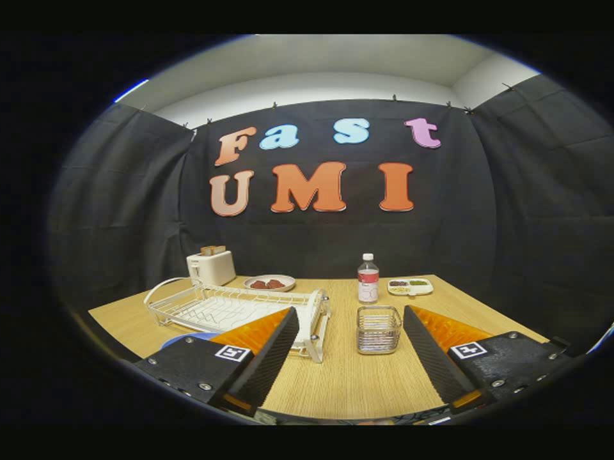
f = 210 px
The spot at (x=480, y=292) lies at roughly 71 centimeters from the camera.
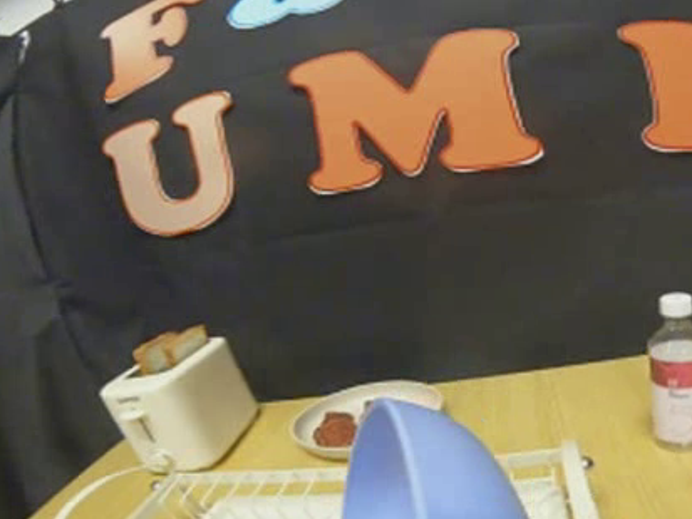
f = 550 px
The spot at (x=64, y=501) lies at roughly 62 centimeters from the camera.
